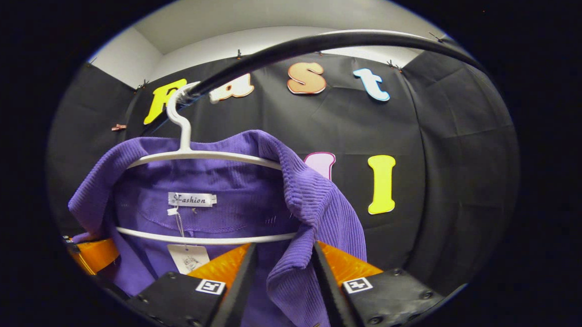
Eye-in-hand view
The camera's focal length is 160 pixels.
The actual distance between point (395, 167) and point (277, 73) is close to 31.8 in.
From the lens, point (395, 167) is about 26.4 in away.
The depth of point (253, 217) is 6.3 in.
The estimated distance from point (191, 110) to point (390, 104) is 42.7 in.
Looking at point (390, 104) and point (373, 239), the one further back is point (390, 104).
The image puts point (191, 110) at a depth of 26.2 in.
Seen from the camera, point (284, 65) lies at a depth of 29.1 in.
